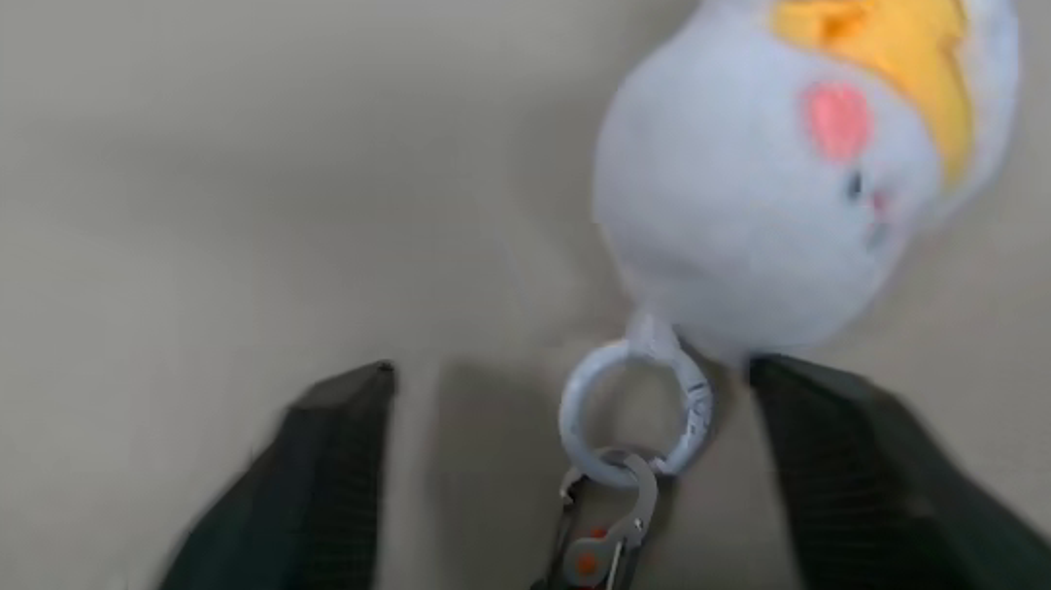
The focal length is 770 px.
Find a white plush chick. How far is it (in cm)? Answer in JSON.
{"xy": [795, 142], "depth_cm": 8.7}
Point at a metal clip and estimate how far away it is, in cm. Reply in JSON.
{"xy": [583, 589], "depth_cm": 10.3}
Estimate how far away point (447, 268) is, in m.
0.12
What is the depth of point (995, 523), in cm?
6.8
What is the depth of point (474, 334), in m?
0.12
